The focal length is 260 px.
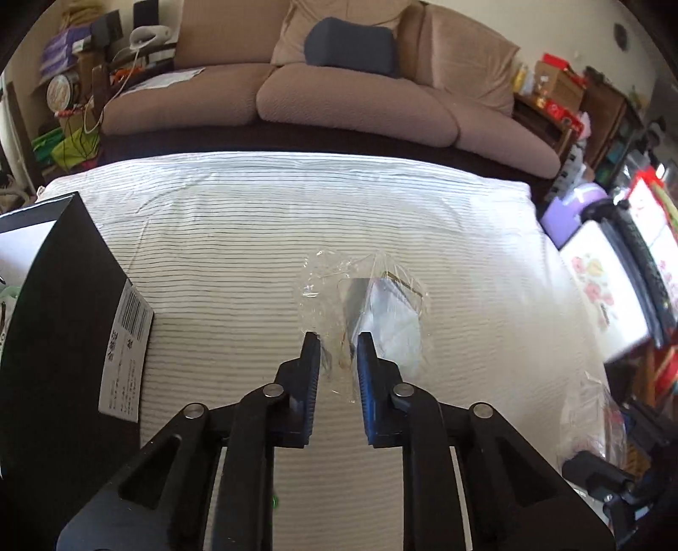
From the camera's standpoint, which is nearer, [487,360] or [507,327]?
[487,360]

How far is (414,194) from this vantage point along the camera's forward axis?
0.941ft

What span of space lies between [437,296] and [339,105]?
2.191ft

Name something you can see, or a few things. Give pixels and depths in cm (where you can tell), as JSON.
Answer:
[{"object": "brown sofa", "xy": [340, 97], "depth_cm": 63.9}, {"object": "white barcode label", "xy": [126, 351], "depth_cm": 12.4}, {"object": "clear plastic bag", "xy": [373, 305]}, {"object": "black box", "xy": [56, 321]}]

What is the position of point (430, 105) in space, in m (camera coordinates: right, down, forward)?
(0.319, -0.570, 0.710)

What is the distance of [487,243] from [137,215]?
1.283ft

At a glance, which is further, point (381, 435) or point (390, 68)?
point (390, 68)

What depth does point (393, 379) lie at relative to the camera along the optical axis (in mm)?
88

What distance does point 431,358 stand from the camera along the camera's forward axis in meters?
0.179

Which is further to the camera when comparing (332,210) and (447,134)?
(447,134)

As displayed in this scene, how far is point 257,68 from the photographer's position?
2.439 ft

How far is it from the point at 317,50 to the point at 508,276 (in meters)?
1.044

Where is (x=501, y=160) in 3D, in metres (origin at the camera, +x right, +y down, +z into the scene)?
(0.629, -0.434, 0.784)

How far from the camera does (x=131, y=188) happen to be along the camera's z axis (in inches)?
9.11

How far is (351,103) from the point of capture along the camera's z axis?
0.646 m

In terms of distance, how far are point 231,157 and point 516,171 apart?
106.3 cm

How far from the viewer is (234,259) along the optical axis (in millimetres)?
203

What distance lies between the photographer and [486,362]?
0.182m
